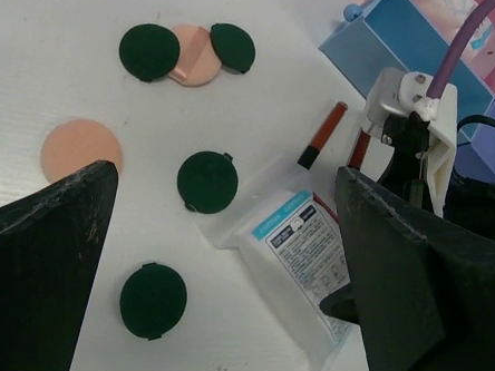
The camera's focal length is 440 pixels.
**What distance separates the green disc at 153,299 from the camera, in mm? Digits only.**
330

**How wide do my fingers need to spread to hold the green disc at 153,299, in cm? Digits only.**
5.2

